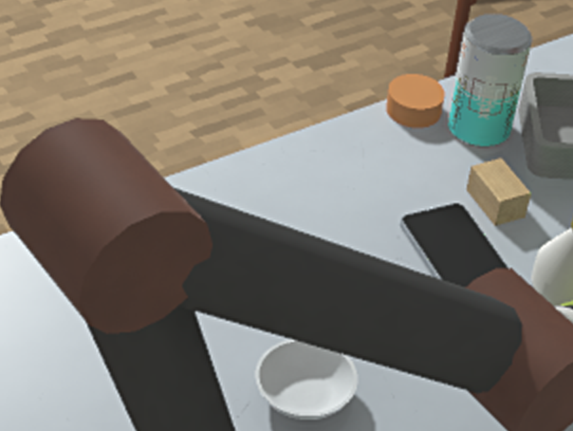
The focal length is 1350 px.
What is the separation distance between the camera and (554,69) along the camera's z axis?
1484mm

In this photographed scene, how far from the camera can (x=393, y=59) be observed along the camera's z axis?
287.7 cm

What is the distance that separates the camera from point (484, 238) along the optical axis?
126.3 centimetres

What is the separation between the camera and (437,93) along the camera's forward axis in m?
1.395

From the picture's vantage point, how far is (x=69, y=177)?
59.0cm

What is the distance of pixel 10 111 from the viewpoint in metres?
2.668

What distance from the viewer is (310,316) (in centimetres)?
64.4

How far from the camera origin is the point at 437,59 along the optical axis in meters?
2.888

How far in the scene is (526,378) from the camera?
27.42 inches

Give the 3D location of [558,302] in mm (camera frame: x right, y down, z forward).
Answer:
(215, 69, 1056)
